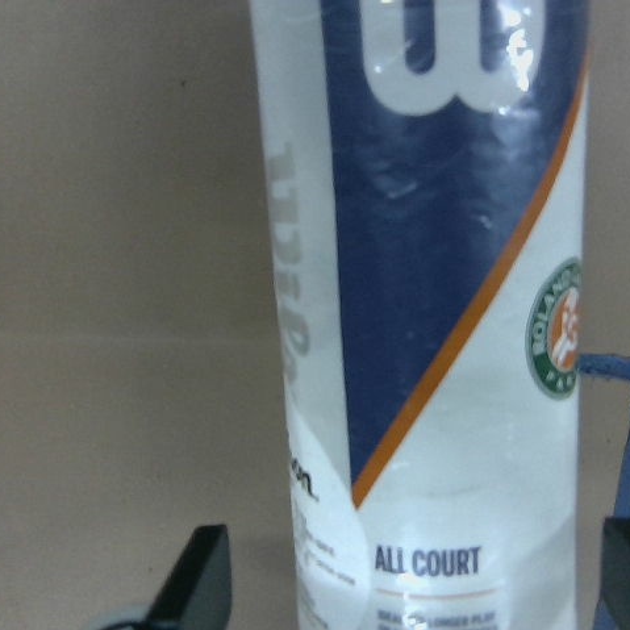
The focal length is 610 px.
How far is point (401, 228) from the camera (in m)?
0.11
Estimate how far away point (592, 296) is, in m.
0.21
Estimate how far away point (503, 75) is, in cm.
10.2
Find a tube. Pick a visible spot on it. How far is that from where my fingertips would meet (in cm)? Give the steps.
Where the fingertips would meet: at (412, 540), depth ≈ 16.0 cm
Tube: at (422, 121), depth ≈ 10.1 cm
Ahead = object depth − fingertip depth = 10.1 − 16.0 = -5.9 cm
Right of the fingertips ≈ -0.2 cm
Down from the fingertips ≈ -9.2 cm
Total distance = √(ahead² + right² + down²) = √((-5.9)² + (-0.2)² + (-9.2)²) = 10.9 cm
